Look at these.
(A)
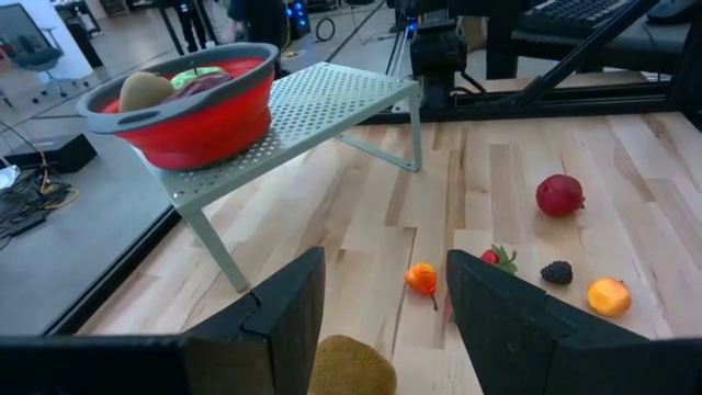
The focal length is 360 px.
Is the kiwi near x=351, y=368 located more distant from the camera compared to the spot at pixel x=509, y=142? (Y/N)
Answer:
N
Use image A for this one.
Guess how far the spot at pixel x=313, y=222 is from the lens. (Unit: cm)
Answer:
48.3 centimeters
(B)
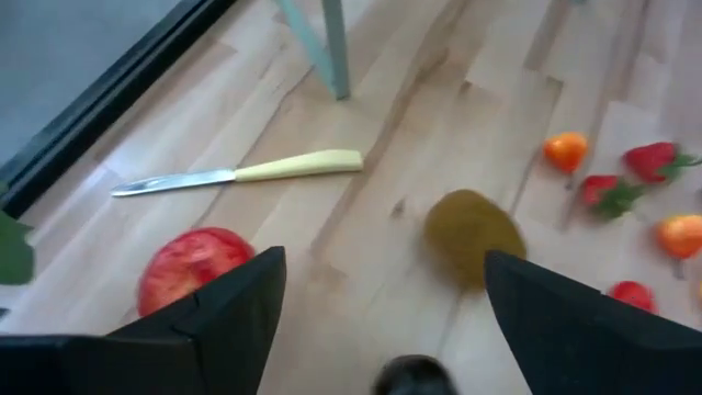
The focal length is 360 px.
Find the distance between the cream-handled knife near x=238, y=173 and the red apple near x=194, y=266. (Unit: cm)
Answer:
11.4 centimeters
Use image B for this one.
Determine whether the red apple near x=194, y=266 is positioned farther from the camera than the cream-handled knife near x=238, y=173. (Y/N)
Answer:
N
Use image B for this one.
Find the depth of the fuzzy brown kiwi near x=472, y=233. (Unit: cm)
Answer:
23.3 centimeters
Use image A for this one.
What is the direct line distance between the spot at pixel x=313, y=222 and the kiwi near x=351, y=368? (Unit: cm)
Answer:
24.5 centimeters
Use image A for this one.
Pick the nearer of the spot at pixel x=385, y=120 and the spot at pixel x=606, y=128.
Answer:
the spot at pixel x=606, y=128
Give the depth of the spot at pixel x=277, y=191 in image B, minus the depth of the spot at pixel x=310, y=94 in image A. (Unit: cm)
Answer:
-17.8 centimeters
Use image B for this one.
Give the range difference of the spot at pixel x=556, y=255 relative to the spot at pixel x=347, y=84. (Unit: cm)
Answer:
-5.2 centimeters
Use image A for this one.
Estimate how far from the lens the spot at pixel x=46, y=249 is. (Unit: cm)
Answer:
210.1 centimeters
